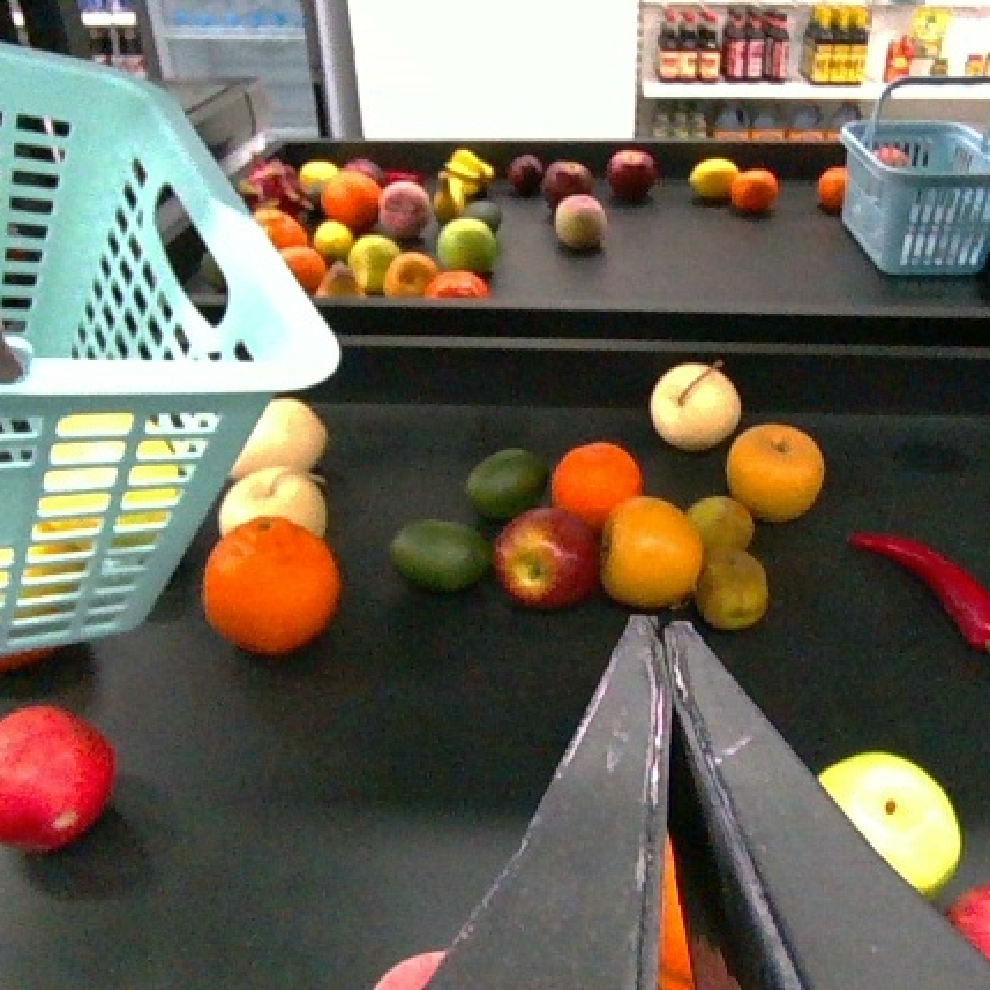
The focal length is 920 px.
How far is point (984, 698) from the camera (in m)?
0.640
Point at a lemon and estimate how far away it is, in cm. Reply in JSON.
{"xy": [711, 176], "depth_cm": 151.8}
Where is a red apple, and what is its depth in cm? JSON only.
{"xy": [543, 545], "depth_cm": 68.6}
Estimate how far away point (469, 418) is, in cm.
94.6
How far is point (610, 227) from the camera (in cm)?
141.4
